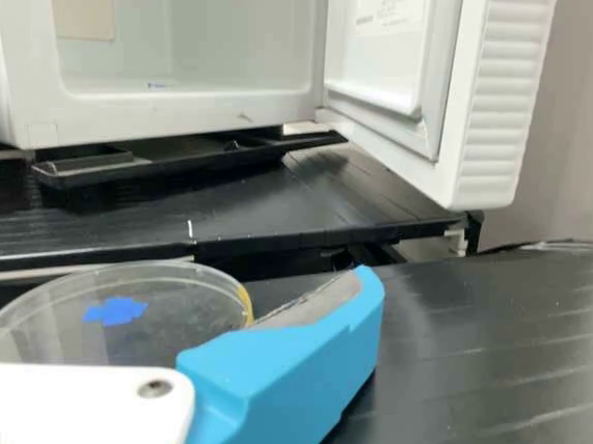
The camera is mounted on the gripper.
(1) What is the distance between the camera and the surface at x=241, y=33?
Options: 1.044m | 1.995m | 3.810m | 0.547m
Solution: 0.547m
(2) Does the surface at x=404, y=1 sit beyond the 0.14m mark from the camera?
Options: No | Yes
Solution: Yes
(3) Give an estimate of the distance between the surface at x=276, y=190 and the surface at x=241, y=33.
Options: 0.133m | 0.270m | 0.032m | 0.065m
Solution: 0.270m
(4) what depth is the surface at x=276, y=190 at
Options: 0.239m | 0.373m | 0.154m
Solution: 0.373m
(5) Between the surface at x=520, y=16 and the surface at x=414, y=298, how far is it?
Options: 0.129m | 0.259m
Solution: 0.129m
